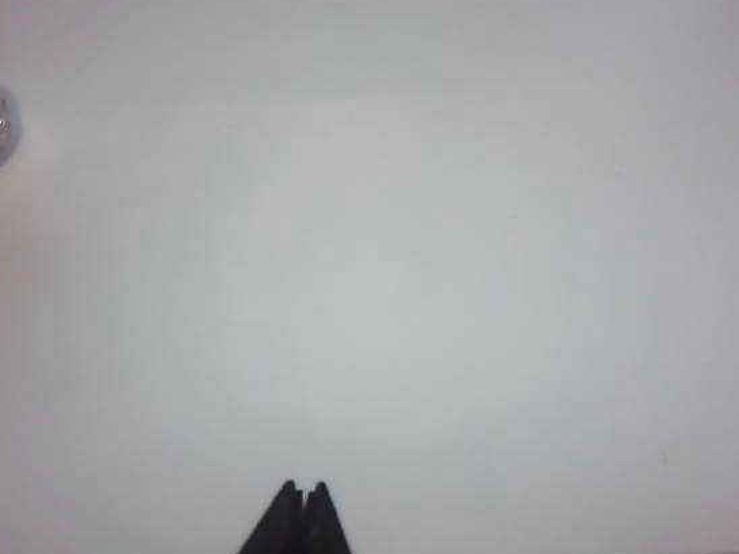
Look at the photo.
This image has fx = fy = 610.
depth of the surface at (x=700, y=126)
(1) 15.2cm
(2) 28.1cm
(2)
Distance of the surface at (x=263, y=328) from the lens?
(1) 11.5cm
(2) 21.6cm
(2)
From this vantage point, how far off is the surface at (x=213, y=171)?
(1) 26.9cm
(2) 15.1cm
(1)
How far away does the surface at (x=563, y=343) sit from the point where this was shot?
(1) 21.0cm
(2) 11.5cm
(1)
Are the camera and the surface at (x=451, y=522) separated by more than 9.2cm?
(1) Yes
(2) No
(1)
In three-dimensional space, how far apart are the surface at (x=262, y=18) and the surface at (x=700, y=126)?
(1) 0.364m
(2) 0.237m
(2)
